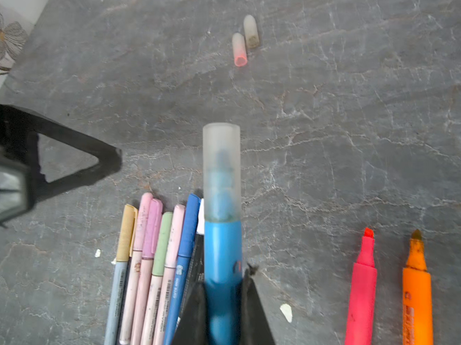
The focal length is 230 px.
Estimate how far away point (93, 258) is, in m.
0.279
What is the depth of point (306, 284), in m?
0.190
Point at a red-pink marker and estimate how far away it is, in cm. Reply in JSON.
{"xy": [364, 274], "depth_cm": 16.8}
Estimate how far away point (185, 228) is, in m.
0.233
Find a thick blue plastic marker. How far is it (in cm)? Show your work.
Location: (221, 137)
Edge pixels: (204, 250), (241, 249)
Size in pixels = sqrt((241 - 204)^2 + (250 - 249)^2) = 37 px
Actual size: about 1.4 cm
Distance = focal length * actual size / size in pixels = 230 * 1.4 / 37 = 8.7 cm
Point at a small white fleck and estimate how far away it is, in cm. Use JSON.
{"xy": [286, 308], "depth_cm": 19.0}
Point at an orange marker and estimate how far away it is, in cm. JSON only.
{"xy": [417, 288], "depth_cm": 15.4}
